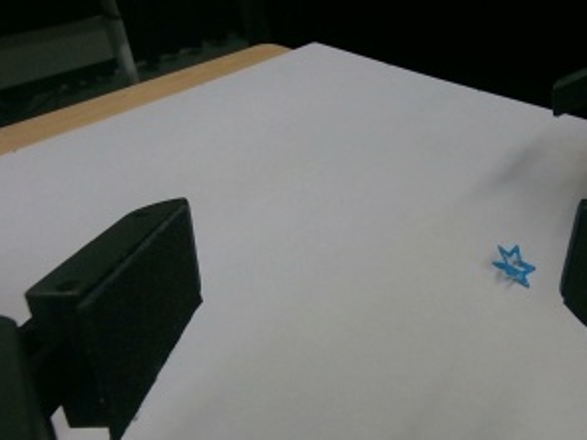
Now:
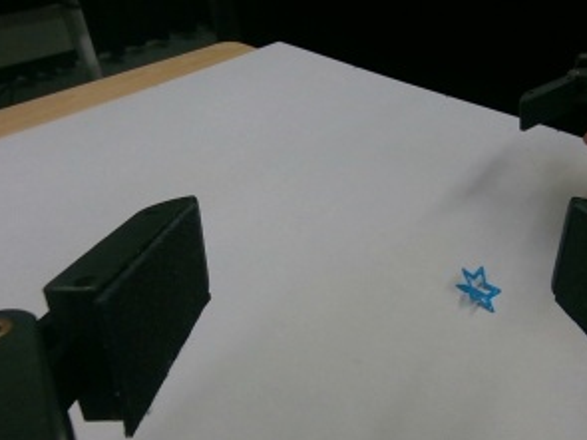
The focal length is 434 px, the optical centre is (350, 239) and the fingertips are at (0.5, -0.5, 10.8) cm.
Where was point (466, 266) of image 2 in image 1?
[501, 244]
